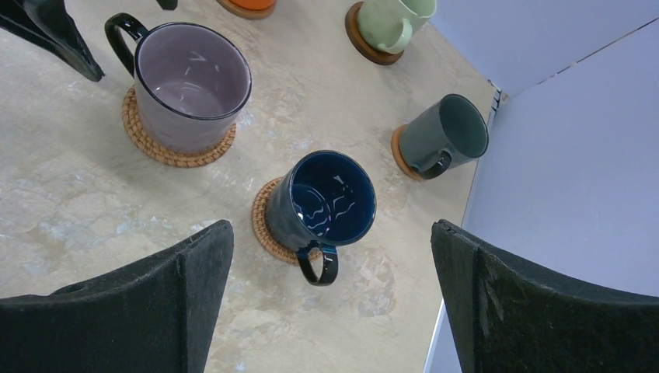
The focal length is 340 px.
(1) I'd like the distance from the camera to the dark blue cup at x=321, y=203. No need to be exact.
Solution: 15 inches
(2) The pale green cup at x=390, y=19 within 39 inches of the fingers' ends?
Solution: Yes
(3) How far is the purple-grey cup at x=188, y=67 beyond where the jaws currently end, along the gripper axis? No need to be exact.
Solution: 8 inches
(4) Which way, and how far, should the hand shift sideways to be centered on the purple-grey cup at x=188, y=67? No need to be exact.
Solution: Left 5 inches
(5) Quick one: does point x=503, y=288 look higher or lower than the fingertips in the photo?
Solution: Lower
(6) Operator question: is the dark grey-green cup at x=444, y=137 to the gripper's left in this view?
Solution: No
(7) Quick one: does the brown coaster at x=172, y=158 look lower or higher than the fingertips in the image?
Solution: Higher
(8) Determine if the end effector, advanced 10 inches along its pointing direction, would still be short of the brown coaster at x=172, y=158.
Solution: No
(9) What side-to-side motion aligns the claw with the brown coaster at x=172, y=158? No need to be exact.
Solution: Left 6 inches
